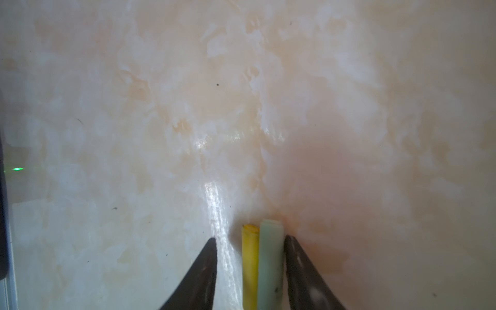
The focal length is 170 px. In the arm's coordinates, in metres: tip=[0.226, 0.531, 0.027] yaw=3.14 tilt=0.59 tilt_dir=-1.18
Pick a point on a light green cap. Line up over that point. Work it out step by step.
Light green cap: pixel (269, 257)
Where the gripper would land: (248, 246)
Error right in the picture ≈ 0.012 m
Error up in the picture ≈ -0.003 m
Picture right, in the arm's axes = (cos(yaw), sin(yaw)) = (cos(3.14), sin(3.14)) = (-1.000, 0.002)
Picture up, in the arm's axes = (-sin(yaw), cos(yaw)) = (-0.002, -1.000)
Move = error right × picture right + error up × picture up = 0.012 × (-1.000, 0.002) + (-0.003) × (-0.002, -1.000) = (-0.012, 0.003) m
Target = tip + move = (0.226, 0.531) + (-0.012, 0.003) = (0.214, 0.534) m
Distance to move = √((-0.012)² + 0.003²) = 0.012 m
Lined up before the move (within 0.02 m)? 0.012 < 0.02, so yes
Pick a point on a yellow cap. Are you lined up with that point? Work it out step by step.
Yellow cap: pixel (250, 263)
Where the gripper would land: (248, 246)
Error right in the picture ≈ 0.001 m
Error up in the picture ≈ -0.008 m
Picture right, in the arm's axes = (cos(yaw), sin(yaw)) = (cos(3.14), sin(3.14)) = (-1.000, 0.002)
Picture up, in the arm's axes = (-sin(yaw), cos(yaw)) = (-0.002, -1.000)
Move = error right × picture right + error up × picture up = 0.001 × (-1.000, 0.002) + (-0.008) × (-0.002, -1.000) = (-0.001, 0.008) m
Target = tip + move = (0.226, 0.531) + (-0.001, 0.008) = (0.225, 0.539) m
Distance to move = √((-0.001)² + 0.008²) = 0.008 m
Lined up (within 0.02 m)? 0.008 < 0.02, so yes
